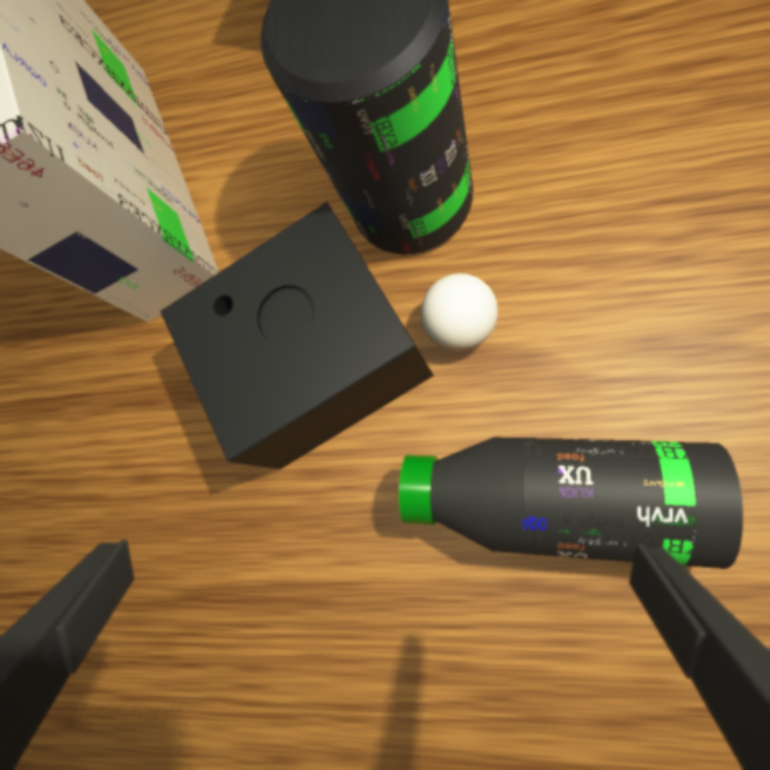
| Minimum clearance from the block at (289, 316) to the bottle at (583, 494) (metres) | 0.031 m |
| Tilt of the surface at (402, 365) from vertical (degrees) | 0 deg |
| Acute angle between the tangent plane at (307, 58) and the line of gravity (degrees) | 90 deg |
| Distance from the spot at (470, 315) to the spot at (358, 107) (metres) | 0.098 m |
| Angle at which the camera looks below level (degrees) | 72 deg |
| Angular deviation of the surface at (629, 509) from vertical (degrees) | 81 deg |
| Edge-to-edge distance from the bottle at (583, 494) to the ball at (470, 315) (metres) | 0.044 m |
